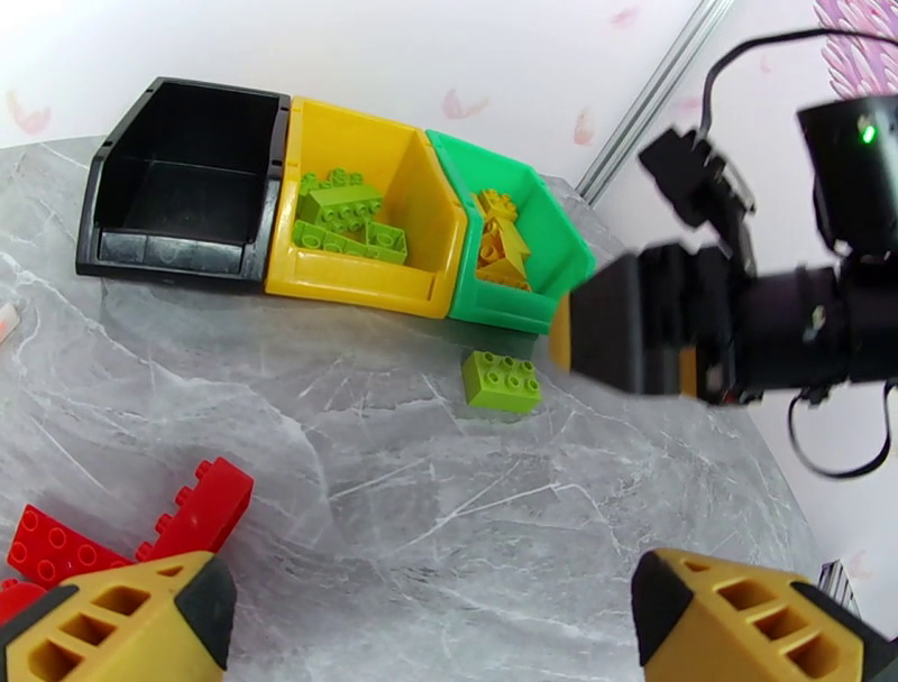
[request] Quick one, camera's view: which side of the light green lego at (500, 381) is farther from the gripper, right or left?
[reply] right
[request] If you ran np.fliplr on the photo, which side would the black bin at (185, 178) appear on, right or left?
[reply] right
